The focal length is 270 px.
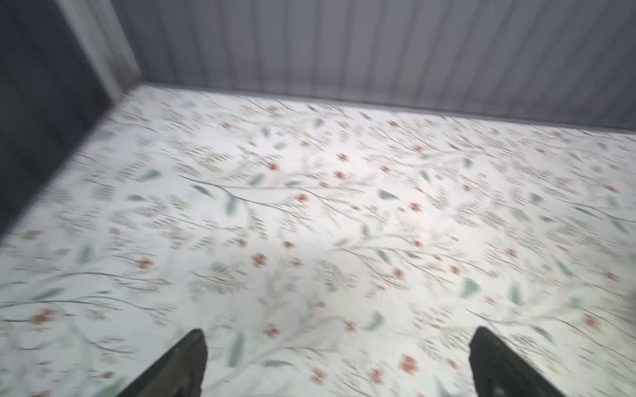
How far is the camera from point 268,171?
16.73 inches

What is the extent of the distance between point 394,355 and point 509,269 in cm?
19.9

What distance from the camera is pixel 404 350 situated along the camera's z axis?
0.28 m

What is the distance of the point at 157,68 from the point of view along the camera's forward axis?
564 millimetres

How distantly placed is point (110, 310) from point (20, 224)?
6.80 inches

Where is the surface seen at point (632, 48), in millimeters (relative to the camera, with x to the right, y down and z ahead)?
(616, -275, 468)

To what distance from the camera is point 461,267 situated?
343 millimetres

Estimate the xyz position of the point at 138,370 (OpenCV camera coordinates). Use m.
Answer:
(-0.165, 0.149, 0.266)

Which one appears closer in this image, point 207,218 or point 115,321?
point 115,321

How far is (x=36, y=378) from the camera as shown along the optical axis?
261mm

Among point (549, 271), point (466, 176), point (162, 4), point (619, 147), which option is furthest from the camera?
point (619, 147)

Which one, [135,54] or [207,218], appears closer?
[207,218]

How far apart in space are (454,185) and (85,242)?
514 mm

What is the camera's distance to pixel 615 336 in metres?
0.30

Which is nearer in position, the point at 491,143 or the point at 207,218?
the point at 207,218

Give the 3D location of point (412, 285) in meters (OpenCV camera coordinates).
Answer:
(0.118, 0.100, 0.326)

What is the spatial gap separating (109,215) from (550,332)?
0.56 meters

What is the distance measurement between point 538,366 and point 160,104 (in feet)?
2.17

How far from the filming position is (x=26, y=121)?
405 mm

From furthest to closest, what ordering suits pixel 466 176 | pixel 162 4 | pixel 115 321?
1. pixel 162 4
2. pixel 466 176
3. pixel 115 321

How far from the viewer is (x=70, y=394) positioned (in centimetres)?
25.4

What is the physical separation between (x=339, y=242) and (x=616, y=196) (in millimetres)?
515

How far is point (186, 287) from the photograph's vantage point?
1.028 feet
